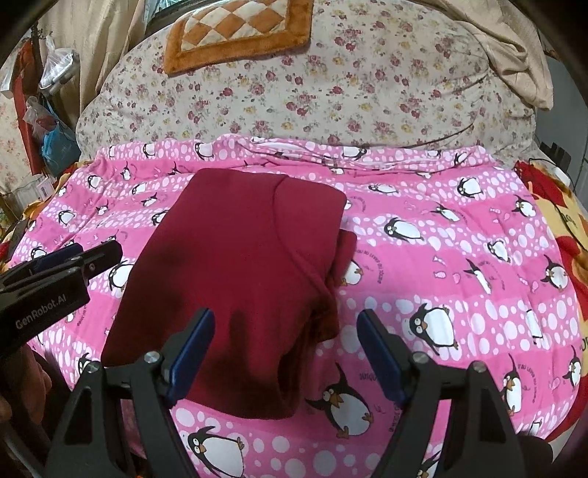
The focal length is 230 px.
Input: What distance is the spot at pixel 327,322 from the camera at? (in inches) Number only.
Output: 6.5
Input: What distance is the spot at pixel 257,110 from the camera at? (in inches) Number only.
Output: 17.2
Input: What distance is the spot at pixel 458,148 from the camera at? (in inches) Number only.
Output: 13.7
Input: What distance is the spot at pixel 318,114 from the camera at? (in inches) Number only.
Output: 16.2
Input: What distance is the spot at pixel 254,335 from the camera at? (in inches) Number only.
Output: 5.0
